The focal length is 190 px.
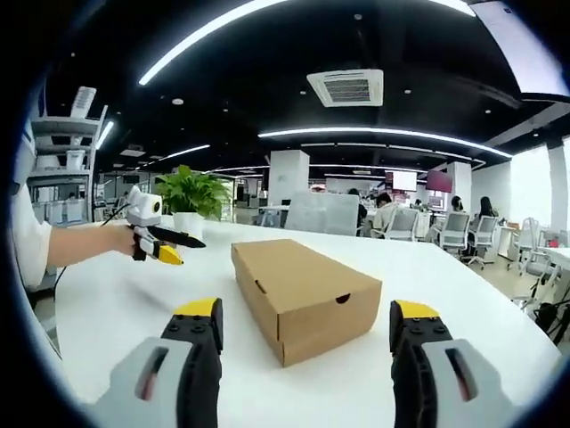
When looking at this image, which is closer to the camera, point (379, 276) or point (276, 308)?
point (276, 308)

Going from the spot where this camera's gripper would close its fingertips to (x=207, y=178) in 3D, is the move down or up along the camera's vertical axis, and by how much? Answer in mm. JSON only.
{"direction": "up", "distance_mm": 224}

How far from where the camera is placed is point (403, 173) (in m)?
2.96

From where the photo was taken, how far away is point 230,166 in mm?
5011

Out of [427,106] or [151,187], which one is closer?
[427,106]

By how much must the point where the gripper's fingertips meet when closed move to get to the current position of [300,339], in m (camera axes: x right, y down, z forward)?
(-0.010, 0.084, 0.054)

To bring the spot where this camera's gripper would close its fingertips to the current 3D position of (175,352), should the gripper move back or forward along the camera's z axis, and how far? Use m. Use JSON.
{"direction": "back", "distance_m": 0.082}

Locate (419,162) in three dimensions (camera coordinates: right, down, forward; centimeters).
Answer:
(387.7, -174.8, 492.3)

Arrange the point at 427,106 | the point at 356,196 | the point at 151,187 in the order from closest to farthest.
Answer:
the point at 356,196, the point at 427,106, the point at 151,187

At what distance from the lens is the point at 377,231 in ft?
7.55

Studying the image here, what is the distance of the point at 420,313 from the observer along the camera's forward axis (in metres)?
0.08

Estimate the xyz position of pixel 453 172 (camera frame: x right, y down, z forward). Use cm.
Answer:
(476.0, -137.5, 417.5)

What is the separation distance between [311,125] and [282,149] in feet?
5.77

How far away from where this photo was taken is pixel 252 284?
25.2 cm

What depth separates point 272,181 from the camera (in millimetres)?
5161

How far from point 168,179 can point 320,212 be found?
2.843ft

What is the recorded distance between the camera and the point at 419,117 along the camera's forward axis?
264.7cm

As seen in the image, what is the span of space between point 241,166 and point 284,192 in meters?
1.45

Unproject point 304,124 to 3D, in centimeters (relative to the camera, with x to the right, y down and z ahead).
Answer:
(11.0, -200.0, 369.2)

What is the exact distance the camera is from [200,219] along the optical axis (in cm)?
75.9

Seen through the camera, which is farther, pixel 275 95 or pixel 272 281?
pixel 275 95

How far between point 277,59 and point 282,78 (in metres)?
0.41

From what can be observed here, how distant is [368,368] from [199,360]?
0.723 feet

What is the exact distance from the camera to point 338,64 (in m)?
1.77

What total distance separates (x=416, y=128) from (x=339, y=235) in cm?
370.6

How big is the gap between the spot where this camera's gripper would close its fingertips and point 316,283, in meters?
0.12

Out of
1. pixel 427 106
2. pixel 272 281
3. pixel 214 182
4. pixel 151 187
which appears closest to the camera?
pixel 272 281
